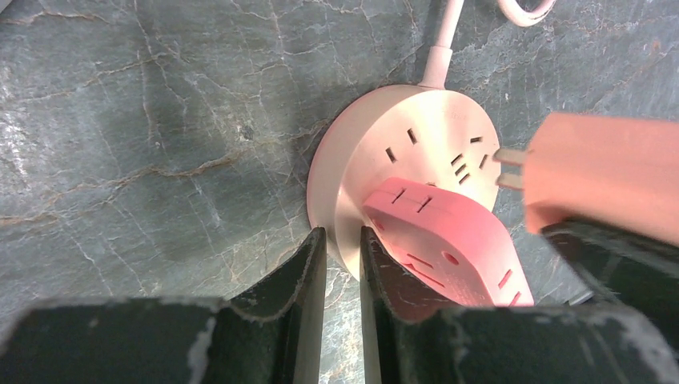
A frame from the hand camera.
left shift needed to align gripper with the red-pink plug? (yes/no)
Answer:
No
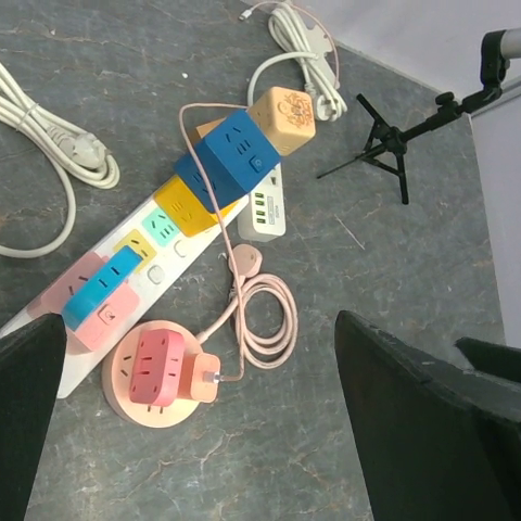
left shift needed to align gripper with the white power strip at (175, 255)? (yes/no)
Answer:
Yes
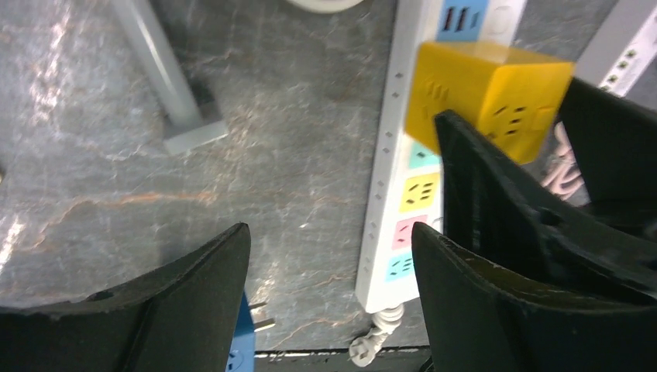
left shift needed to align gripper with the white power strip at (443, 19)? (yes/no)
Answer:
No
